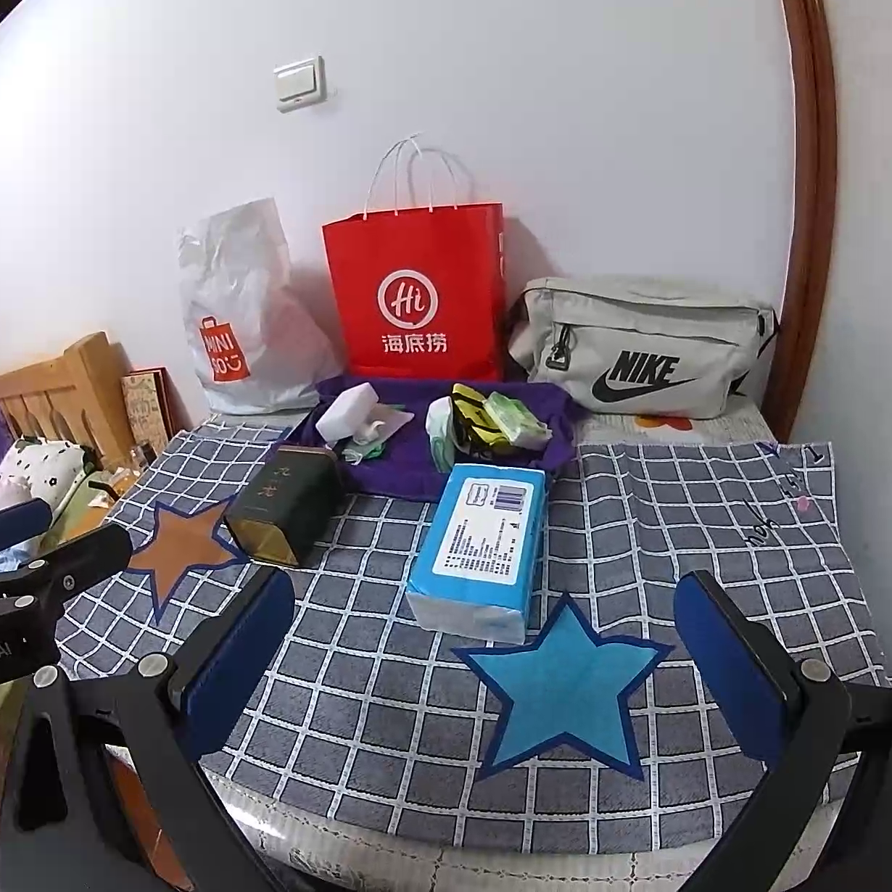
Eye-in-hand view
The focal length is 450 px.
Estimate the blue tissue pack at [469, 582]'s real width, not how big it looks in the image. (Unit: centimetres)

Best guess: 8.9 centimetres.

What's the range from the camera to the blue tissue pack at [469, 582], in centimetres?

About 32.2 centimetres from the camera.

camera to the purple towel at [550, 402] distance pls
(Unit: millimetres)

Somewhere near 583 millimetres.

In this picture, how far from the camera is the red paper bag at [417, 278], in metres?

0.566 metres.

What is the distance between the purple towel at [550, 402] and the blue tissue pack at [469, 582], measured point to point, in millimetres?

Somewhere around 319 millimetres.

